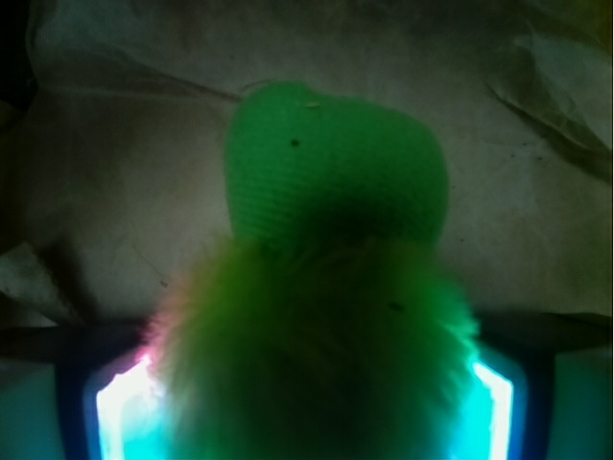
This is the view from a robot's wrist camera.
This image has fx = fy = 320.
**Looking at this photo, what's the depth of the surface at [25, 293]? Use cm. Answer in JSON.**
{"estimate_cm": 6.3}

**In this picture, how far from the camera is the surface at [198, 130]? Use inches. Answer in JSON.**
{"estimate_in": 2.9}

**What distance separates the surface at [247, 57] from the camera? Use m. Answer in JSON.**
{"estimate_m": 0.069}

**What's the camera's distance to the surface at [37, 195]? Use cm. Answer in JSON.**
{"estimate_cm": 7.1}

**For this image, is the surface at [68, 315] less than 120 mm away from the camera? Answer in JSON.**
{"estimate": true}

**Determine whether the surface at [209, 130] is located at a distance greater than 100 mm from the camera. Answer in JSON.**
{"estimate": false}

